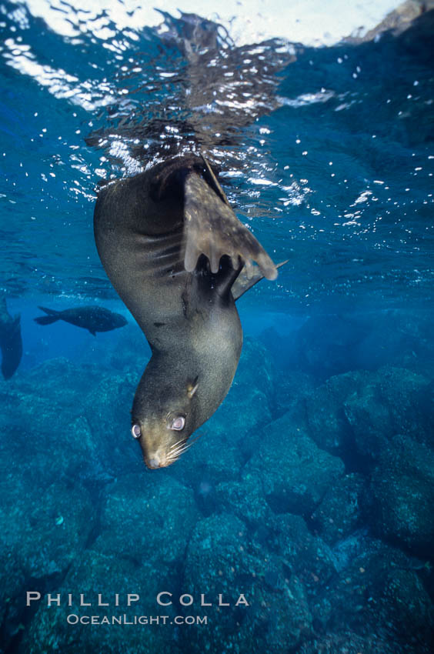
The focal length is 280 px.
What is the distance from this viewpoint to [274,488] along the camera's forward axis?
11.1 m

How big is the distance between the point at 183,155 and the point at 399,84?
3.60 m

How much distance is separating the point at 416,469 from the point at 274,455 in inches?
204

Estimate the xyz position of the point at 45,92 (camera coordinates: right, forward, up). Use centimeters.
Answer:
(-277, 458, 380)

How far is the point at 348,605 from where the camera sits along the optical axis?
7.13 meters

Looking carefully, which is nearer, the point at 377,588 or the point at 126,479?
the point at 377,588

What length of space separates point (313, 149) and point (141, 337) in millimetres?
21675

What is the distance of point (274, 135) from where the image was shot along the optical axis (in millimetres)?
5305

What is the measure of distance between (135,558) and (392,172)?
39.0 feet

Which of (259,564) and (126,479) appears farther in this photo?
(126,479)

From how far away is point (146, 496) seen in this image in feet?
33.0

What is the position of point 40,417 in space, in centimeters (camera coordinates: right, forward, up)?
(-840, 1344, -430)

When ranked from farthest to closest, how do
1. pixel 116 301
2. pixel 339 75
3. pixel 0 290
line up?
pixel 116 301, pixel 0 290, pixel 339 75

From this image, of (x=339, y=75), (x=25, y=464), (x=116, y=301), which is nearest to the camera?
(x=339, y=75)

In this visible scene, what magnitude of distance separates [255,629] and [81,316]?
9173 mm

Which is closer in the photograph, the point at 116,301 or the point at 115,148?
the point at 115,148

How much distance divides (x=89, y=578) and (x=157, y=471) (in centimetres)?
548

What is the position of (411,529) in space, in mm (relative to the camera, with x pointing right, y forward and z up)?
(5467, 7953, -5705)

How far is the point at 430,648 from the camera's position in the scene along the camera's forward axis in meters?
5.69

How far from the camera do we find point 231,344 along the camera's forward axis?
218 centimetres

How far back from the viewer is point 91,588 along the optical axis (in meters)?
6.20

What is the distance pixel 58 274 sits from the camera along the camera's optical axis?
18.1 metres

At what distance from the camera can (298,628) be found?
6.52 meters
